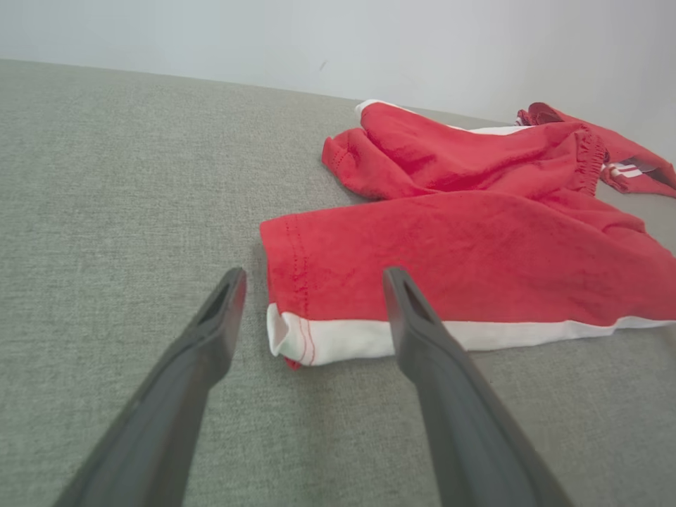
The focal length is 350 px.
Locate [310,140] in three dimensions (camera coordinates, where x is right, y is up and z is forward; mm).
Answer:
(-23, 92, 281)

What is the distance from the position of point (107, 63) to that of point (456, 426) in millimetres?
630

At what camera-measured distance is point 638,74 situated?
773 mm

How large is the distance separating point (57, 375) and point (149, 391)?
0.285 ft

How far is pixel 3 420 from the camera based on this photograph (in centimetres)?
10.1

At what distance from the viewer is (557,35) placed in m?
0.666

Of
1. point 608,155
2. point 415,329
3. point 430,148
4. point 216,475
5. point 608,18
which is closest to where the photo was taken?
point 415,329

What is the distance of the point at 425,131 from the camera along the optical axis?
275mm

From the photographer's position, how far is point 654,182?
0.433 meters

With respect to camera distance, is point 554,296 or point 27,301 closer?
point 27,301

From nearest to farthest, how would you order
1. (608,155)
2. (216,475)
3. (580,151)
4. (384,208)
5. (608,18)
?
(216,475) → (384,208) → (580,151) → (608,155) → (608,18)

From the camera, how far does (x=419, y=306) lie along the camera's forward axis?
9.1 cm

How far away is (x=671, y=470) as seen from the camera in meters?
0.170

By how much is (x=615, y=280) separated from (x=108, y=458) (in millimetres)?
254

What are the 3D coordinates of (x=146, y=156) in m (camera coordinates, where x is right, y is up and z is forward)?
(-0.123, 0.063, 0.210)

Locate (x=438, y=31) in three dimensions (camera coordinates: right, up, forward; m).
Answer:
(0.170, 0.378, 0.598)

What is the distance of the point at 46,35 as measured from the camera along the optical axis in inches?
16.82

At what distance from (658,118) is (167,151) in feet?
3.790

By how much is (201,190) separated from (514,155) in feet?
0.750

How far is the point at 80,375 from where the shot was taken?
0.117 m

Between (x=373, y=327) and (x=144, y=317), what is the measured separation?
0.099 meters

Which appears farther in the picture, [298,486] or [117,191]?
[117,191]

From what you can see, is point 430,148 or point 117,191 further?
point 430,148
